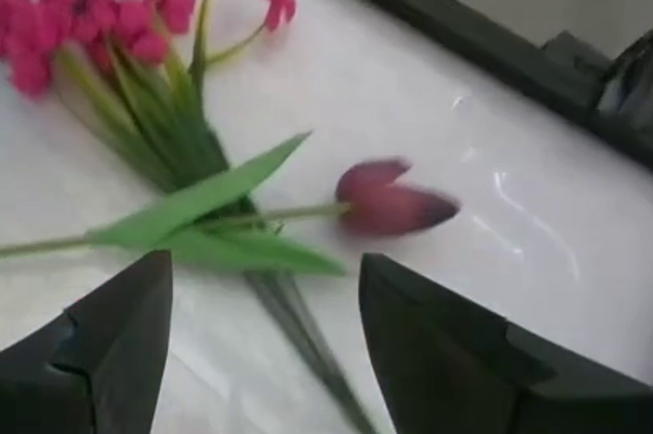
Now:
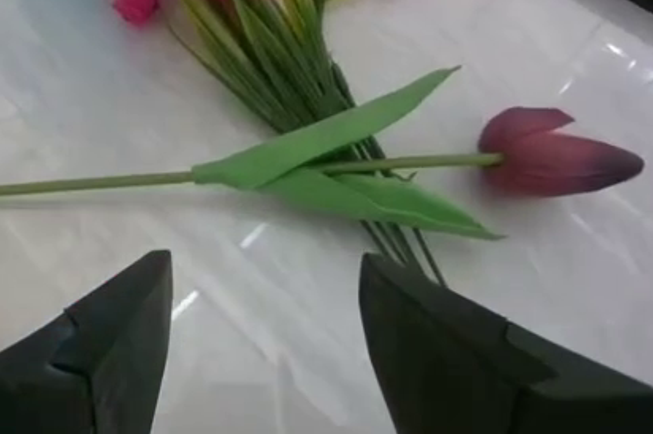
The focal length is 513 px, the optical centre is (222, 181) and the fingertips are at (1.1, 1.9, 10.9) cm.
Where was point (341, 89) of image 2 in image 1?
[218, 152]
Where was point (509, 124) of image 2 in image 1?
[357, 178]
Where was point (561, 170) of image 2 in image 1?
[398, 215]
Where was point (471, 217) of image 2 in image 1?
[330, 260]
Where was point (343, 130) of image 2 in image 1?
[217, 193]
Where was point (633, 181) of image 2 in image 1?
[455, 219]
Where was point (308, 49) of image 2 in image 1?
[187, 117]
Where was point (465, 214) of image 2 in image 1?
[325, 258]
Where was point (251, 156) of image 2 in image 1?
[138, 219]
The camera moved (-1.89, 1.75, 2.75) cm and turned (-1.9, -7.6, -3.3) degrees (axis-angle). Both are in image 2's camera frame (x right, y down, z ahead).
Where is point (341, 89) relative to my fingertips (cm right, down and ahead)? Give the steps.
Same point in image 1: (218, 152)
Lens distortion: small
With the camera's turn undone = (218, 152) rotated by (1.9, 7.6, 3.3) degrees = (289, 136)
Disparity in x = 289 - 341 = -52 px
Pixels from centre = 289 - 222 = 67 px
Depth = (focal length * move right - pixels from centre * move ahead) / disparity = (513 * (-1.89) - 67 * 2.75) / (-52) = (-969.57 - 184.25) / (-52) = -1153.82 / (-52) = 22.2 cm
Right of the camera = (x - centre x) * depth / focal length = (341 - 222) * 22.2 / 513 = 5.1 cm
Down from the camera = (y - centre y) * depth / focal length = (89 - 181) * 22.2 / 513 = -4.0 cm
Offset = (right, down, depth) - fingertips = (5.1, -4.0, 22.2) - (1.1, 1.9, 10.9) = (4.0, -5.9, 11.3) cm
If I closed now, would that point be between the fingertips? no
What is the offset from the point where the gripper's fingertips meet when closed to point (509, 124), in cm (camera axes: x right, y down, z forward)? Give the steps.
Same point in image 1: (357, 178)
Lens distortion: small
With the camera's turn undone = (357, 178) rotated by (1.9, 7.6, 3.3) degrees = (433, 171)
Disparity in x = 433 - 509 = -76 px
Pixels from centre = 433 - 222 = 211 px
Depth = (focal length * move right - pixels from centre * move ahead) / disparity = (513 * (-1.89) - 211 * 2.75) / (-76) = (-969.57 - 580.25) / (-76) = -1549.82 / (-76) = 20.4 cm
Right of the camera = (x - centre x) * depth / focal length = (509 - 222) * 20.4 / 513 = 11.4 cm
Down from the camera = (y - centre y) * depth / focal length = (124 - 181) * 20.4 / 513 = -2.3 cm
Offset = (right, down, depth) - fingertips = (11.4, -2.3, 20.4) - (1.1, 1.9, 10.9) = (10.3, -4.2, 9.5) cm
If I closed now, would that point be between the fingertips? no
